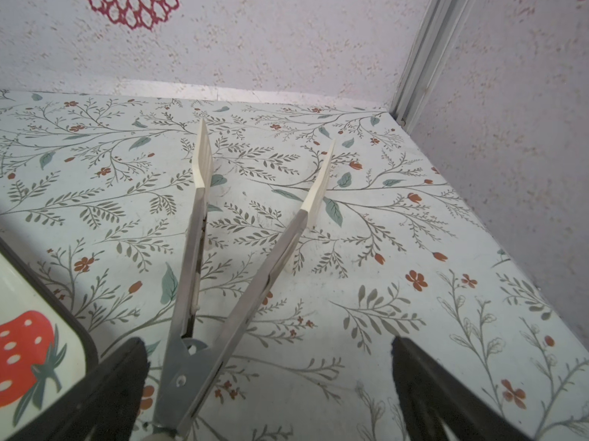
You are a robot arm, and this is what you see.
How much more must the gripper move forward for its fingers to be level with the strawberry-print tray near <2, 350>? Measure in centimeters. 3.8 cm from the fingertips.
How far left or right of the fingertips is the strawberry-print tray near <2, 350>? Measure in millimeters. Roughly 156 mm left.
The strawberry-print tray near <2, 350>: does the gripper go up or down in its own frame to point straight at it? Move the gripper down.
